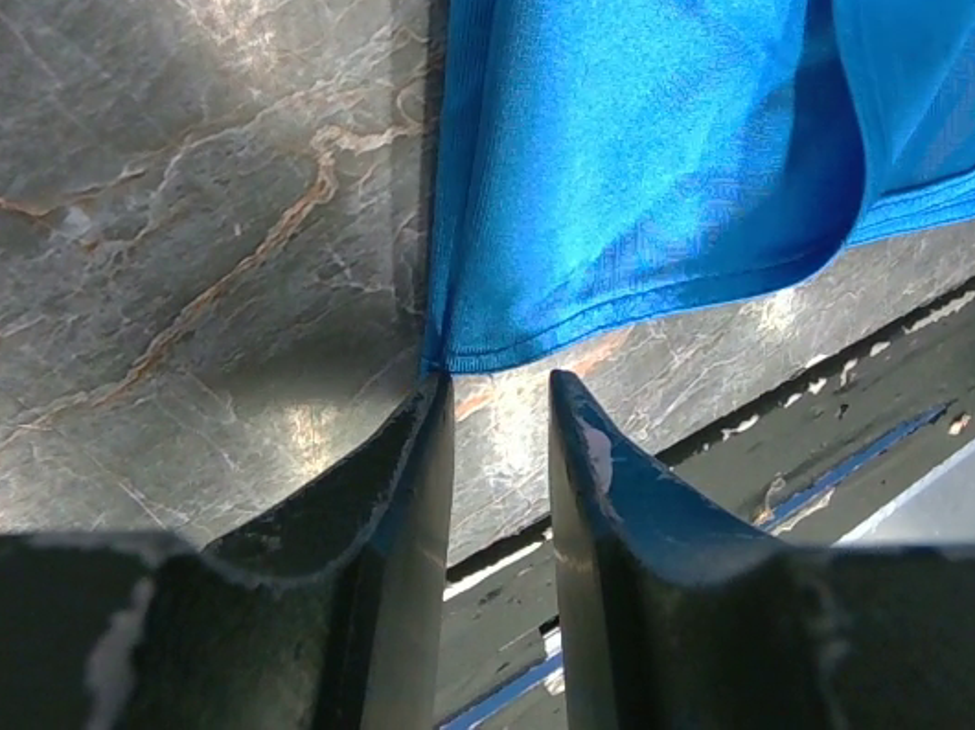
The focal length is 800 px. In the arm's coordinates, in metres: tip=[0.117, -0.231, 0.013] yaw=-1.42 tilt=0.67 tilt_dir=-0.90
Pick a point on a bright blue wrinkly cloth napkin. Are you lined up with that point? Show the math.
Bright blue wrinkly cloth napkin: at (779, 35)
Going straight down, the gripper lands at: (486, 381)
Gap right in the image ≈ 0.069 m
Gap up in the image ≈ 0.054 m
Image right, in the arm's axes = (cos(yaw), sin(yaw)) = (cos(-1.42), sin(-1.42)) = (0.150, -0.989)
Image up, in the arm's axes = (-sin(yaw), cos(yaw)) = (0.989, 0.150)
Move = gap right × image right + gap up × image up = 0.069 × (0.150, -0.989) + 0.054 × (0.989, 0.150) = (0.064, -0.060) m
Target = tip + move = (0.117, -0.231) + (0.064, -0.060) = (0.181, -0.291) m
Length of the move = √(0.064² + (-0.060)²) = 0.088 m
Lined up (within 0.02 m)? 0.088 ≥ 0.02, so no
